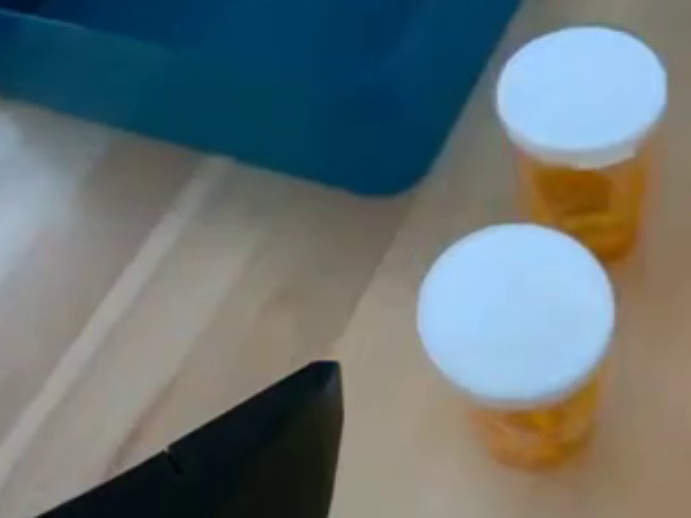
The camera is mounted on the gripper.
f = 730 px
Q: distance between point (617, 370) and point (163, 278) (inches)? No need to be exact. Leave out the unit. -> 7
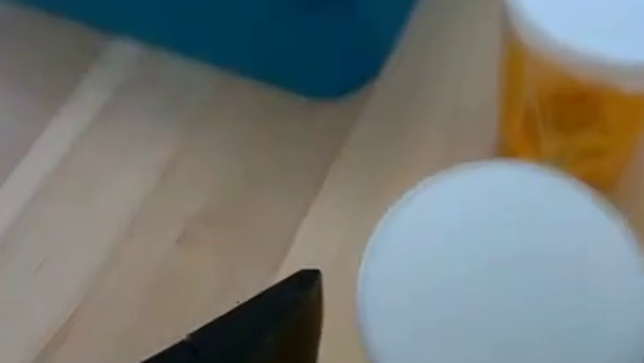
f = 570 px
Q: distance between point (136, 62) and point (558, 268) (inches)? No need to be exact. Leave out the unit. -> 7
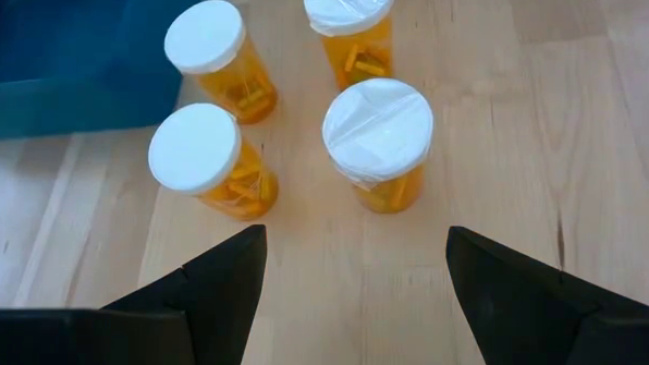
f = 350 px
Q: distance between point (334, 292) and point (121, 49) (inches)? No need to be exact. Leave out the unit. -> 7
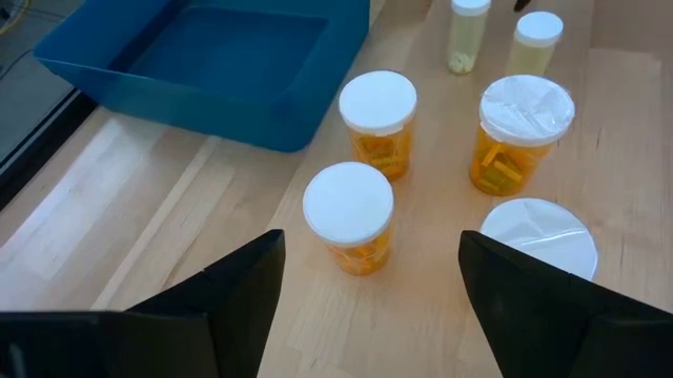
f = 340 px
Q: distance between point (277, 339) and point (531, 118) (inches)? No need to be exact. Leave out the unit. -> 7
